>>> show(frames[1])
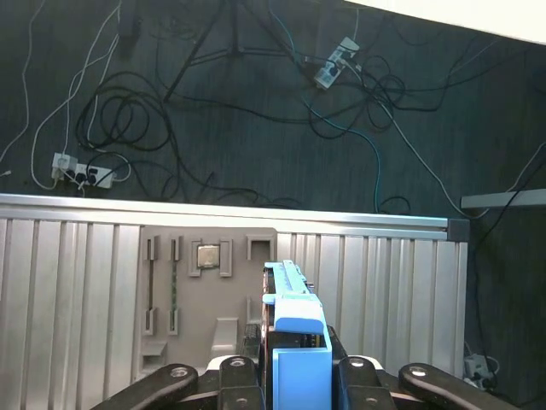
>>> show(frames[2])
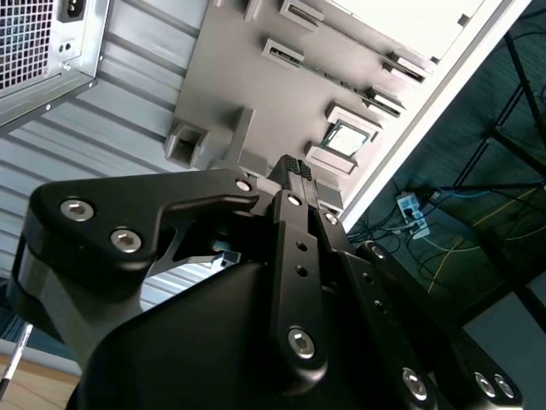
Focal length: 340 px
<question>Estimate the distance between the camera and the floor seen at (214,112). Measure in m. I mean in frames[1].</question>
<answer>approx. 1.38 metres</answer>
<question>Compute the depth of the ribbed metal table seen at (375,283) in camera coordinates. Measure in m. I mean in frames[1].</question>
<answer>approx. 0.56 metres</answer>
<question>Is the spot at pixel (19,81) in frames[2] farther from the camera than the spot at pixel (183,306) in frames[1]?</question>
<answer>no</answer>
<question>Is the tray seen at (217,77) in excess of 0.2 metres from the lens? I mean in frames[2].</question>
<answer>yes</answer>
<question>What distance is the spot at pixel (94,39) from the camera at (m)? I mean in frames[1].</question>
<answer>approx. 1.36 metres</answer>
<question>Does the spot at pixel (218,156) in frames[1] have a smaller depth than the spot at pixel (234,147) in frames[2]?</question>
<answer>no</answer>
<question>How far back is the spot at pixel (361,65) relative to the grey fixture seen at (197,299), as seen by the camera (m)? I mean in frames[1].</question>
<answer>approx. 0.91 metres</answer>
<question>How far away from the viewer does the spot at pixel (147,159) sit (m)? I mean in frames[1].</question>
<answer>approx. 1.35 metres</answer>
